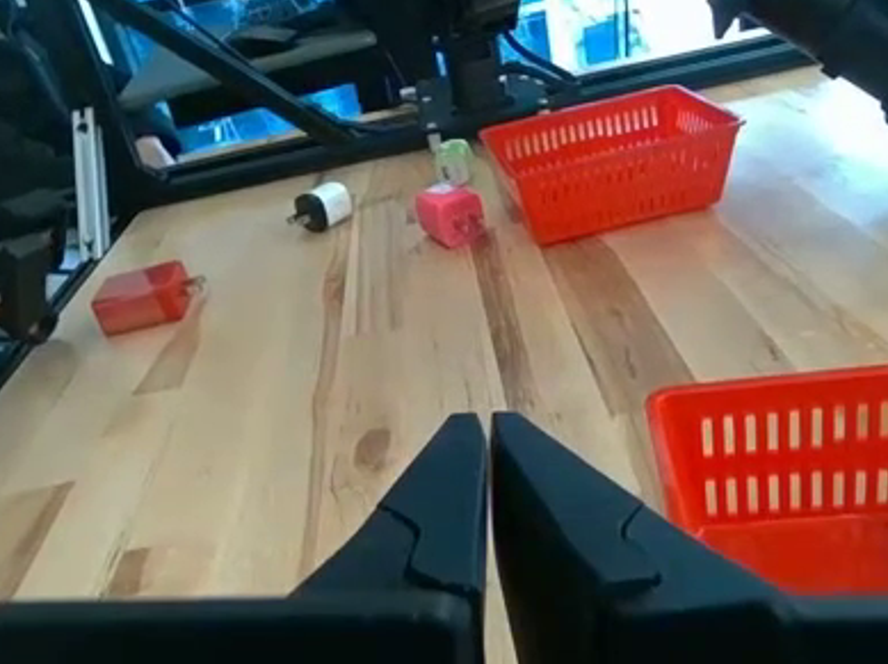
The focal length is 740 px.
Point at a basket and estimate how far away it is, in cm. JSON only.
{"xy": [612, 163], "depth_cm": 46.0}
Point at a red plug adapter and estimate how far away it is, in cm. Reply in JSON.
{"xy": [450, 208], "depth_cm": 50.6}
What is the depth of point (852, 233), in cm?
42.8
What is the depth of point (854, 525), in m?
0.255
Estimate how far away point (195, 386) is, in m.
0.427
